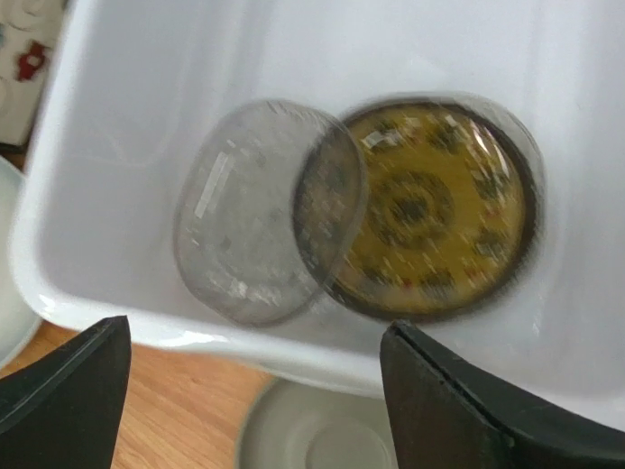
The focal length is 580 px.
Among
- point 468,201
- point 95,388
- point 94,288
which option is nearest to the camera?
point 95,388

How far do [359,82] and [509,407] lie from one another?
367 millimetres

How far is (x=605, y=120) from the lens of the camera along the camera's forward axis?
35.7cm

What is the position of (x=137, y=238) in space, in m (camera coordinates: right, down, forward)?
(-0.116, 0.003, 0.376)

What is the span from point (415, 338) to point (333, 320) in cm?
26.1

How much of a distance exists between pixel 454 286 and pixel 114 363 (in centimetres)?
26.9

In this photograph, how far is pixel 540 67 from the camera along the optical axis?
41.3 cm

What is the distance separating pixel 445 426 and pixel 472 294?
0.893ft

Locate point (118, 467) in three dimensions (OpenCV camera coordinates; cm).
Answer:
(-13.7, 16.5, 39.1)

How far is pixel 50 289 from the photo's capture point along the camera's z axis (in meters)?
0.27

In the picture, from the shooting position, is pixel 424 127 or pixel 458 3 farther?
pixel 458 3

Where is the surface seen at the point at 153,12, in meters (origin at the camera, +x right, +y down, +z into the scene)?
(-0.101, -0.140, 0.364)

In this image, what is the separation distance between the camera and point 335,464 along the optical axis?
1.219 feet

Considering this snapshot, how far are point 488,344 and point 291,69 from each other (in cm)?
24.0

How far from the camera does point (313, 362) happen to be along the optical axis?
249 mm

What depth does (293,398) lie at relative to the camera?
38.5 centimetres

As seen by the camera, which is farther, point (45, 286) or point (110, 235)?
point (110, 235)

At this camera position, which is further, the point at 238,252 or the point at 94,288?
the point at 238,252

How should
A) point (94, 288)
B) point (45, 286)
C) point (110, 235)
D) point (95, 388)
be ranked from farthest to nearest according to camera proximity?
1. point (110, 235)
2. point (94, 288)
3. point (45, 286)
4. point (95, 388)

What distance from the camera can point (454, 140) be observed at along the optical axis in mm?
387

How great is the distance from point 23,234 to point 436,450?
0.25 meters

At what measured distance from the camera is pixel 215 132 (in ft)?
1.36

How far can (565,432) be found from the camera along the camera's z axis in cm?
7.8
